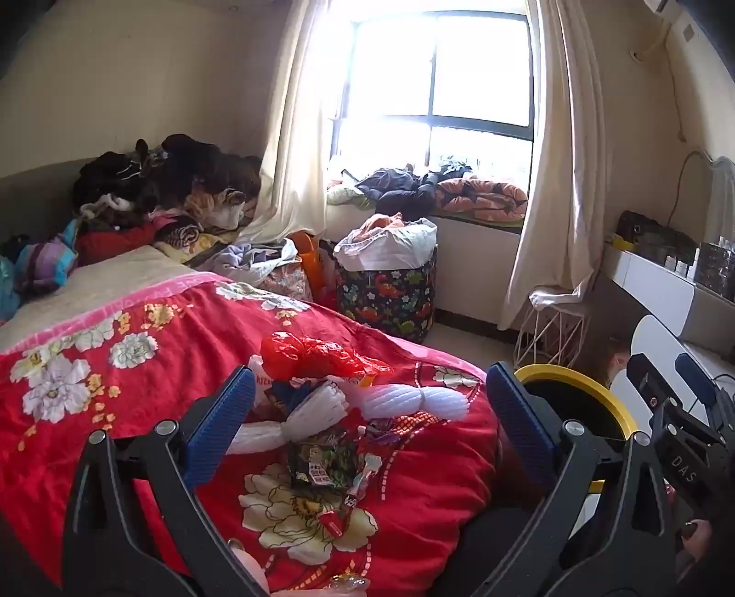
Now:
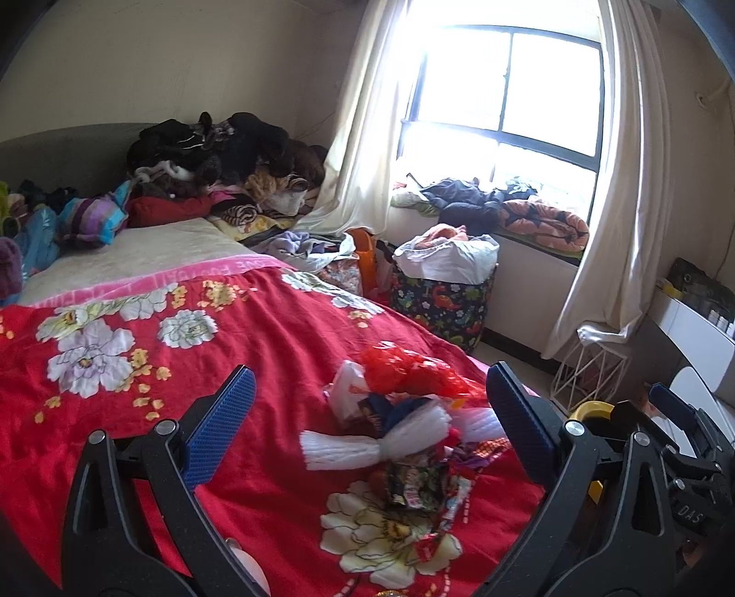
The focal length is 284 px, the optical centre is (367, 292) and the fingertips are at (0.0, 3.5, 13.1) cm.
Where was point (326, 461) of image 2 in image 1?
[234, 445]
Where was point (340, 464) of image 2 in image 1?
[247, 448]
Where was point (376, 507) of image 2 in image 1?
[287, 486]
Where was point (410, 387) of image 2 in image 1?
[304, 371]
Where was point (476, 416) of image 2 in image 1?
[376, 393]
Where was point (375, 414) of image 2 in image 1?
[281, 401]
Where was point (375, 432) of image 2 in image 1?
[283, 417]
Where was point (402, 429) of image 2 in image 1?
[300, 410]
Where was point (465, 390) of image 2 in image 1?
[360, 368]
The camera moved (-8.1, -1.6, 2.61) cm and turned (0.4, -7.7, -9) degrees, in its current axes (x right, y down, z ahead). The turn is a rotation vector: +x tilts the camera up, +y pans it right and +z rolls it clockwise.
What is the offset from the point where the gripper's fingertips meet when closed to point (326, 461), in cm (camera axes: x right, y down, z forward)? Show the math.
Match in image 1: (234, 445)
Lens distortion: too large to triangulate
Estimated depth ≈ 20.5 cm
Right of the camera ≈ -3.4 cm
Down from the camera ≈ 14.2 cm
From the fingertips = (right, down, depth) − fingertips = (-3.4, 14.2, 20.5) − (0.0, 3.5, 13.1) = (-3.4, 10.7, 7.4) cm
Between the fingers? no
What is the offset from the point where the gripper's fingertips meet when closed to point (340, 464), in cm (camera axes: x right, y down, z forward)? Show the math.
Match in image 1: (247, 448)
Lens distortion: too large to triangulate
Estimated depth ≈ 20.7 cm
Right of the camera ≈ -2.2 cm
Down from the camera ≈ 14.7 cm
From the fingertips = (right, down, depth) − fingertips = (-2.2, 14.7, 20.7) − (0.0, 3.5, 13.1) = (-2.2, 11.2, 7.6) cm
Between the fingers? no
